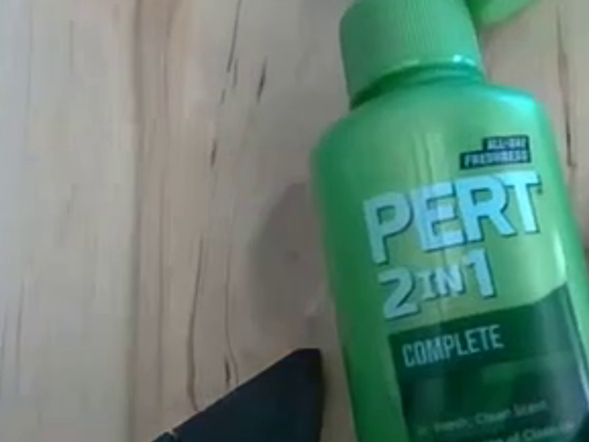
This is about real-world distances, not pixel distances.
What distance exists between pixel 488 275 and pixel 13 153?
0.086 m

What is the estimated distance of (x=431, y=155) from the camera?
0.085m

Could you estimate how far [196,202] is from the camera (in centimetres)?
11.7

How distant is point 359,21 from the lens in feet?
0.315

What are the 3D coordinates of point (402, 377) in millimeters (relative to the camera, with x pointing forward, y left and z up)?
(80, -13, -19)

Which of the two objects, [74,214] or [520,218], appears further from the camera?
[74,214]

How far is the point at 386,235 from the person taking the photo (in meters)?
0.084

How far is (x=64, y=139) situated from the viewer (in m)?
0.124

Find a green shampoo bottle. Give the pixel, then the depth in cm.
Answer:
(475,359), 7.7 cm

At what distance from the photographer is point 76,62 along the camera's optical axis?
12.7 centimetres

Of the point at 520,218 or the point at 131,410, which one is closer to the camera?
the point at 520,218

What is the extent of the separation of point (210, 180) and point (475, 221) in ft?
0.169

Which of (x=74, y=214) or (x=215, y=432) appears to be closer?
(x=215, y=432)

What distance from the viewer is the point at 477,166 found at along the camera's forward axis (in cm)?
8.4

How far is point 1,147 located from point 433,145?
0.079 metres

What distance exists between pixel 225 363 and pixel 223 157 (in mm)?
35

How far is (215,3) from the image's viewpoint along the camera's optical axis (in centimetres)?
12.6

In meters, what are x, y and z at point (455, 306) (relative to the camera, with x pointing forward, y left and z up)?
(0.079, -0.020, -0.011)
